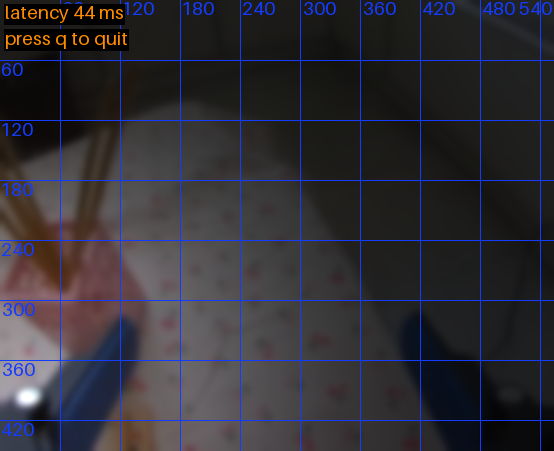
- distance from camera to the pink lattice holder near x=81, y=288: 21 centimeters
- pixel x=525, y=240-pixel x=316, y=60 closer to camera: pixel x=525, y=240
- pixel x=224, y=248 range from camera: 35 centimeters
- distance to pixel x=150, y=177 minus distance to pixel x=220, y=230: 6 centimeters
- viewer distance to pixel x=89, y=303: 22 centimeters
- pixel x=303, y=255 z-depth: 34 centimeters
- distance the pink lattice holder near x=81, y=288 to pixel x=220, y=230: 17 centimeters
